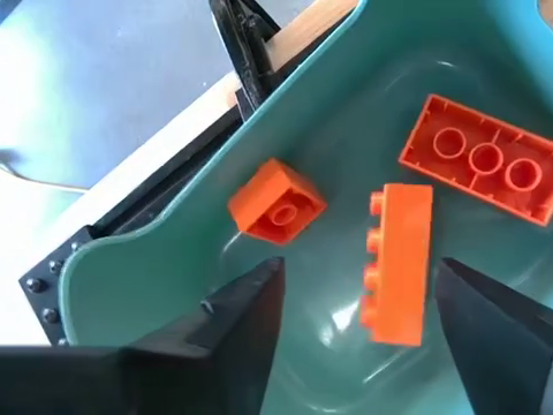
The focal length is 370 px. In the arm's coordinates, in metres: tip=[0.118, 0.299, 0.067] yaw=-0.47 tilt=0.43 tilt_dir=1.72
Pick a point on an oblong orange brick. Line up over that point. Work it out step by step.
Oblong orange brick: at (400, 264)
Spot straight below the gripper: (386, 256)
Error right in the image: about 0.006 m
Error up in the image: about -0.003 m
Image right, in the arm's axes = (cos(yaw), sin(yaw)) = (cos(-0.47), sin(-0.47)) = (0.892, -0.453)
Image up, in the arm's axes = (-sin(yaw), cos(yaw)) = (0.453, 0.892)
Move = error right * image right + error up * image up = 0.006 * (0.892, -0.453) + (-0.003) * (0.453, 0.892) = (0.004, -0.005) m
Target = tip + move = (0.118, 0.299) + (0.004, -0.005) = (0.122, 0.294) m
Distance to move = sqrt(0.004^2 + (-0.005)^2) = 0.006 m
Lined up before the move (within 0.02 m)? 0.006 < 0.02, so yes
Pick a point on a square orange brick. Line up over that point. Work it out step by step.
Square orange brick: at (277, 202)
Spot straight below the gripper: (386, 256)
Error right in the image: about -0.052 m
Error up in the image: about 0.023 m
Image right, in the arm's axes = (cos(yaw), sin(yaw)) = (cos(-0.47), sin(-0.47)) = (0.892, -0.453)
Image up, in the arm's axes = (-sin(yaw), cos(yaw)) = (0.453, 0.892)
Move = error right * image right + error up * image up = -0.052 * (0.892, -0.453) + 0.023 * (0.453, 0.892) = (-0.036, 0.044) m
Target = tip + move = (0.118, 0.299) + (-0.036, 0.044) = (0.082, 0.343) m
Distance to move = sqrt((-0.036)^2 + 0.044^2) = 0.057 m
Lined up before the move (within 0.02 m)? 0.057 >= 0.02, so no
